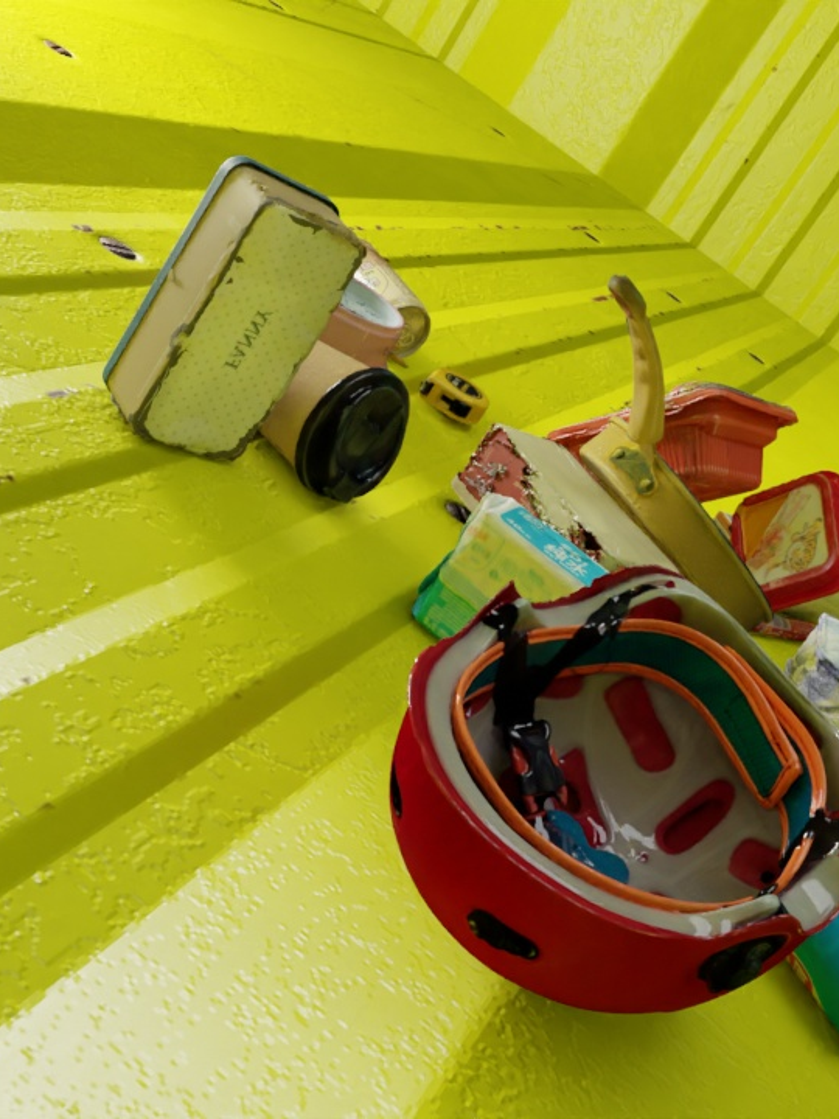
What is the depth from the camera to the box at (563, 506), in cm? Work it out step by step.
Edges: (456, 474), (675, 566)
Actual size parallel to the image plane: about 16.6 cm
Size in pixels = sqrt((675 - 456)^2 + (566 - 474)^2) = 238 px
Focal length: about 1430 px
Depth = focal length * actual size / size in pixels = 1430 * 16.6 / 238 = 99.7 cm
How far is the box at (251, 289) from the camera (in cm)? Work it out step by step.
Edges: (307, 187), (158, 444)
Actual size parallel to the image plane: about 17.7 cm
Size in pixels = sqrt((307 - 158)^2 + (444 - 187)^2) = 297 px
Depth = focal length * actual size / size in pixels = 1430 * 17.7 / 297 = 85.2 cm
